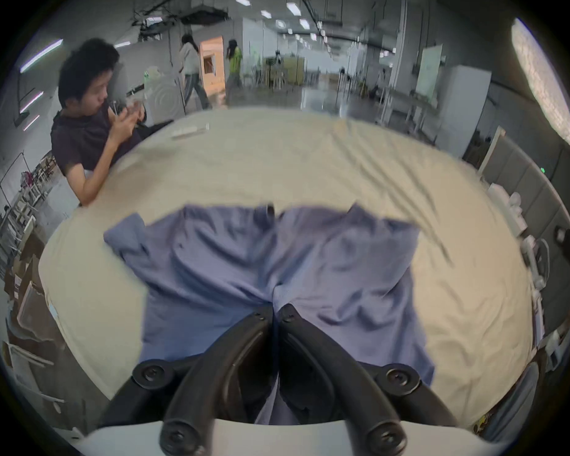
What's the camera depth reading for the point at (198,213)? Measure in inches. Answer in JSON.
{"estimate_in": 10.2}
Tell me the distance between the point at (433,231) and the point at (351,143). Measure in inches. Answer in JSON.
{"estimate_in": 15.2}
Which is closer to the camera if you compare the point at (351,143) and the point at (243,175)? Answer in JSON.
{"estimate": "point at (243,175)"}
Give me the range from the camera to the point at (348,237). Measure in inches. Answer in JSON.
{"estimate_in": 9.5}
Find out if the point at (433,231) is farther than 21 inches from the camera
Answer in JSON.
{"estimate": false}
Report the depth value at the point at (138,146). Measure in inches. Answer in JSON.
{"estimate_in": 21.8}
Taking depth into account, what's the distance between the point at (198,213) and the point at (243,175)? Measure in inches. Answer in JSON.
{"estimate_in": 5.8}
